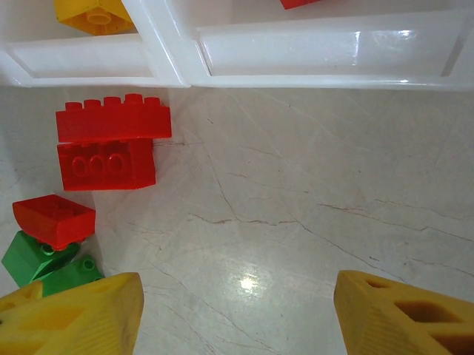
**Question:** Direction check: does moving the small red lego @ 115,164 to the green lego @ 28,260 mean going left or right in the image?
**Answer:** left

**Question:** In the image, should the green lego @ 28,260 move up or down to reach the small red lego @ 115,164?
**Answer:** up

